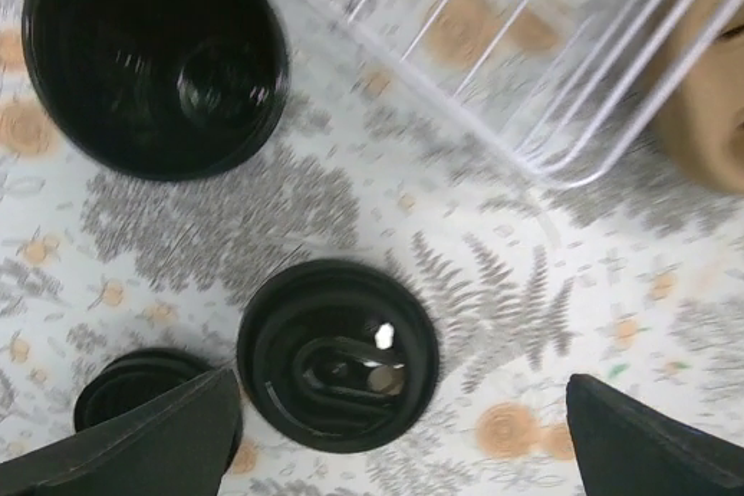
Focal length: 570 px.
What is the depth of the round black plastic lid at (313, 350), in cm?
24.5
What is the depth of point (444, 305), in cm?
34.0
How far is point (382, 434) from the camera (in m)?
0.249
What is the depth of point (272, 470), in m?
0.365
